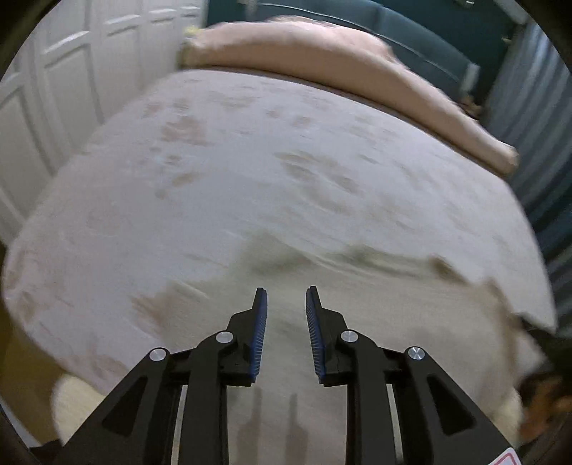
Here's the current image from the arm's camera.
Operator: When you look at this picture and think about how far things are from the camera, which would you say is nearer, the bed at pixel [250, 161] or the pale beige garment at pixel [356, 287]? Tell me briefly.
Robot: The pale beige garment is in front.
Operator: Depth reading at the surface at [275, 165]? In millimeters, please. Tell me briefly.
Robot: I'd say 346 mm.
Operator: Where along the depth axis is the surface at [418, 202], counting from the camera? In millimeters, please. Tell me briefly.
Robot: It's 391 mm away.
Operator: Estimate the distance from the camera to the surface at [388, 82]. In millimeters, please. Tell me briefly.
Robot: I'd estimate 593 mm.
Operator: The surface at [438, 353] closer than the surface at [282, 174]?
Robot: yes
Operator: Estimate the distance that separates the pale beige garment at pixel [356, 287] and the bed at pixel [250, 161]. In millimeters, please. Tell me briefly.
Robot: Just about 247 mm.
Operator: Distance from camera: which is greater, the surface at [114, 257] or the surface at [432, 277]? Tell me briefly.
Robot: The surface at [432, 277] is more distant.
